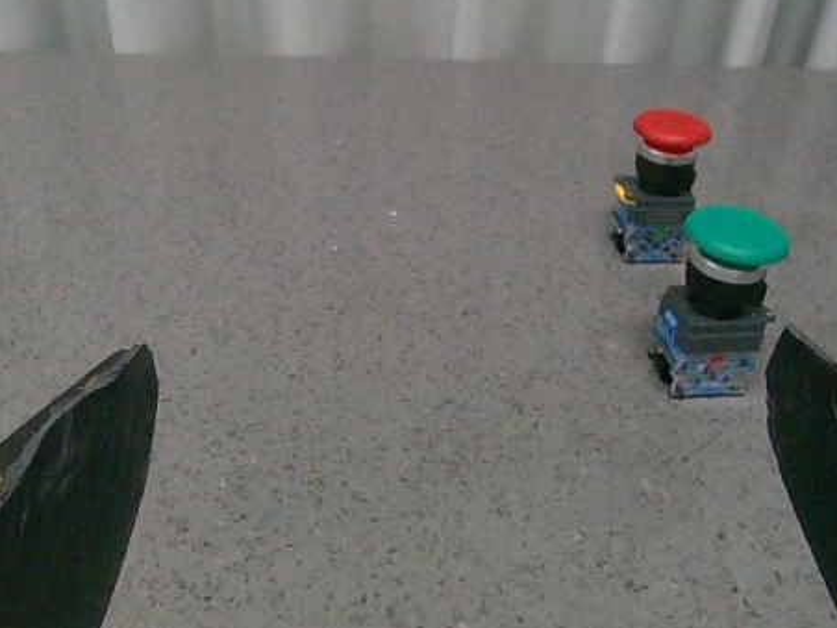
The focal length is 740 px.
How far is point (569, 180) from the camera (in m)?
0.480
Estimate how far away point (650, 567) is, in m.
0.238
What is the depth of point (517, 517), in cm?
25.4
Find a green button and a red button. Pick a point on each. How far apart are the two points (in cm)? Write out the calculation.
Green button: pixel (734, 234), depth ≈ 27.7 cm
Red button: pixel (667, 130), depth ≈ 36.1 cm
Difference in the image plane ≈ 4.8 cm
Depth difference = 36.1 − 27.7 = 8.4 cm
Distance = √(difference in the image plane² + depth difference²) = √(4.8² + 8.4²) = 9.7 cm
